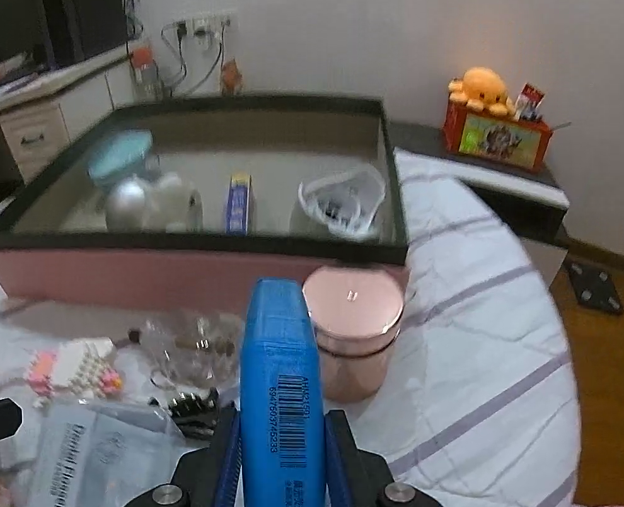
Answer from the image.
For the point at (x=457, y=121) and the point at (x=415, y=446), which is farther from the camera?
=> The point at (x=457, y=121)
Which sits closer to the camera, the point at (x=17, y=288) or the point at (x=588, y=328), in this frame?
=> The point at (x=17, y=288)
Let me know the depth of the point at (x=167, y=26).
=> ~1.219 meters
